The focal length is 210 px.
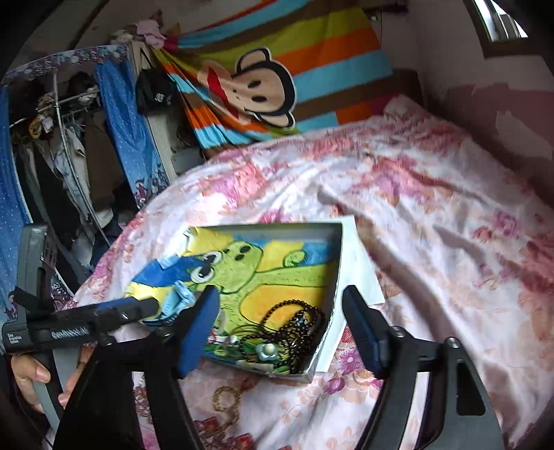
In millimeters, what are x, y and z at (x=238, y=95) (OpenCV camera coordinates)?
(-285, -997, 1274)

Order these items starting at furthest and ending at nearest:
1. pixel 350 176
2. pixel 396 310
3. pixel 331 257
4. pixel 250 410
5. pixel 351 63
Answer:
pixel 351 63
pixel 350 176
pixel 331 257
pixel 396 310
pixel 250 410

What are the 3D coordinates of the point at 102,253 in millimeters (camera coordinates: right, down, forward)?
(-1086, 123, 983)

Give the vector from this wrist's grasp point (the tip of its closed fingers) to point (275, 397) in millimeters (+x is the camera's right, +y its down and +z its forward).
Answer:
(-3, 130, 42)

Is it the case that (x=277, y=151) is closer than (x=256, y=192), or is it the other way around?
(x=256, y=192)

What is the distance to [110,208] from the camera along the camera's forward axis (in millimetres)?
989

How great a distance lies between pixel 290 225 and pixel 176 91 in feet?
4.49

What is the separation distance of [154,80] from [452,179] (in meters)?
1.70

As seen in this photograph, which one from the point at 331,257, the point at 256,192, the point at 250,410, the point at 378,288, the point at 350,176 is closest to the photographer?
the point at 250,410

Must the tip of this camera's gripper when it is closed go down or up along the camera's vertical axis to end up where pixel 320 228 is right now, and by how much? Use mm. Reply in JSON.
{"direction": "up", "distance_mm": 46}

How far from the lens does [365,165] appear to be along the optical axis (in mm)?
667

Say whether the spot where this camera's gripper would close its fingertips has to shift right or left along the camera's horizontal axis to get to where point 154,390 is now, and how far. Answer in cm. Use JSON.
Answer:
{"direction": "left", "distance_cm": 4.0}

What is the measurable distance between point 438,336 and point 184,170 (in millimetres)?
1658

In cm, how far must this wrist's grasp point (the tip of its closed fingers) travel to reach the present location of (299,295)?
16.1

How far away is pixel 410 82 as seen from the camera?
101.5 centimetres

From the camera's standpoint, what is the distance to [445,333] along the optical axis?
0.15m

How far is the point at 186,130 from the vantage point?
4.368 feet

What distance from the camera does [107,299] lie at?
350mm

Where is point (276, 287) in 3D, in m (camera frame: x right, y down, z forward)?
(-0.002, 0.078, 0.306)

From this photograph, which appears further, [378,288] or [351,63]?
[351,63]

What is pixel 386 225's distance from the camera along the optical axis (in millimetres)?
375

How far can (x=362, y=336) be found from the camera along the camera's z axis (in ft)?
0.26

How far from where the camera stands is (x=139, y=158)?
3.382 feet

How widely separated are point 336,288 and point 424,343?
6.72 inches

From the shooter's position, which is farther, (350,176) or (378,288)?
(350,176)

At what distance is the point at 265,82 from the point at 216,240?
52.67 inches

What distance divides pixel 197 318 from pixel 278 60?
5.284 ft
